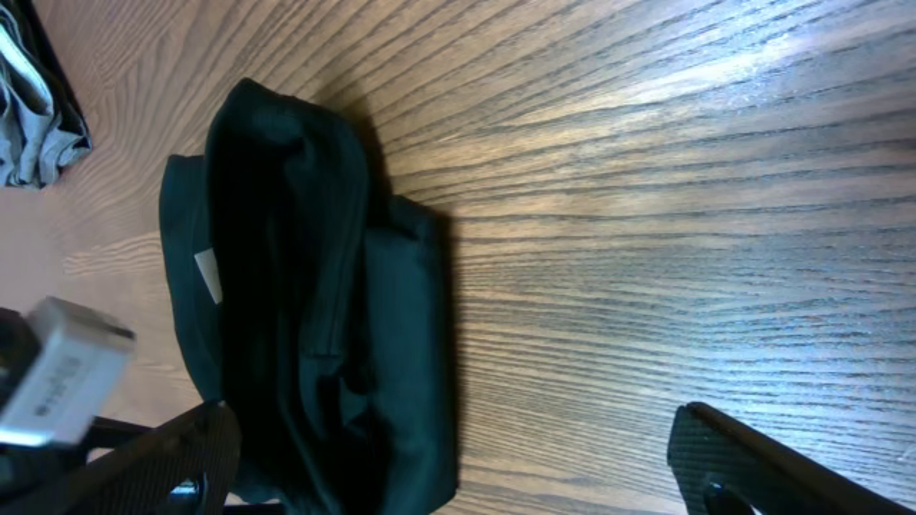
Could you tell me how far to the left or right the black garment at (x=317, y=349) is from the fingers?
A. 67 mm left
B. 67 mm right
Answer:
A. 67 mm left
Determine the axial distance between the fingertips and the black garment at (x=317, y=349).
A. 54 mm
B. 12 mm
C. 114 mm
D. 25 mm
Answer:
C. 114 mm
